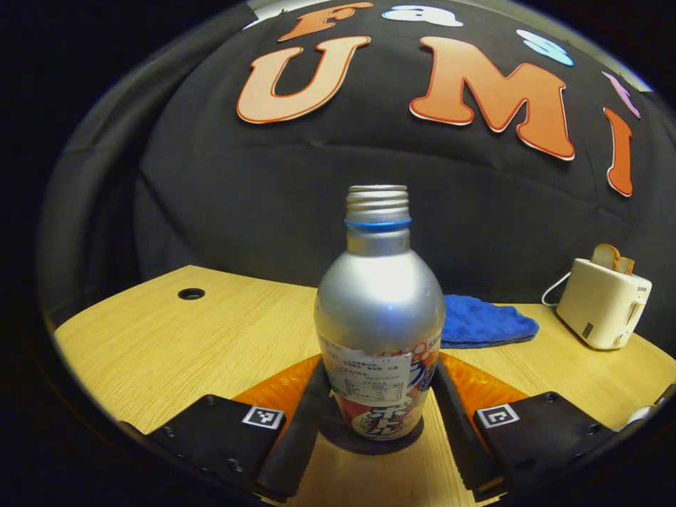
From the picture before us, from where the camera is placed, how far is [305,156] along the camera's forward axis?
0.332m

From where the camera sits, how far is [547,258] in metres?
0.290

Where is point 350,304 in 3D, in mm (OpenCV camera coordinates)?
(4, 22, 82)

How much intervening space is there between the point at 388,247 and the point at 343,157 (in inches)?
11.27

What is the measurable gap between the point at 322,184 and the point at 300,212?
0.063m

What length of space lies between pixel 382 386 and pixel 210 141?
51.1cm

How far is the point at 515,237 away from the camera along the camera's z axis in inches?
11.60

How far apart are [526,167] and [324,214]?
0.346 metres

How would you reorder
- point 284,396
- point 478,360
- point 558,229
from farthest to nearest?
point 558,229, point 478,360, point 284,396

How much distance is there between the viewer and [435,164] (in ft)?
0.953

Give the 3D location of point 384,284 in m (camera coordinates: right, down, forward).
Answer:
(0.017, 0.013, 0.081)

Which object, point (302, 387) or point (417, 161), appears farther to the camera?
point (417, 161)

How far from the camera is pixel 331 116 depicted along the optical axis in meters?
0.301

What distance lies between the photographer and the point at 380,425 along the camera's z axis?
0.322ft

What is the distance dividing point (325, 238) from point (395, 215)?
0.289 metres

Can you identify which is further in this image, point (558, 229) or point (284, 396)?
point (558, 229)

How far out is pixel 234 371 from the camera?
0.586ft

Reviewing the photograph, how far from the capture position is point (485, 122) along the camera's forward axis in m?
0.240

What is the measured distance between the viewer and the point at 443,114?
254 mm

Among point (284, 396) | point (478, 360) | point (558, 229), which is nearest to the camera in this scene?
point (284, 396)

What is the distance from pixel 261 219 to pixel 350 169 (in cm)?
17.8

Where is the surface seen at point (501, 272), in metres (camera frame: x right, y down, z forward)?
(0.280, 0.037, 0.320)

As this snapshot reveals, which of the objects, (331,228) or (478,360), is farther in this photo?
(331,228)
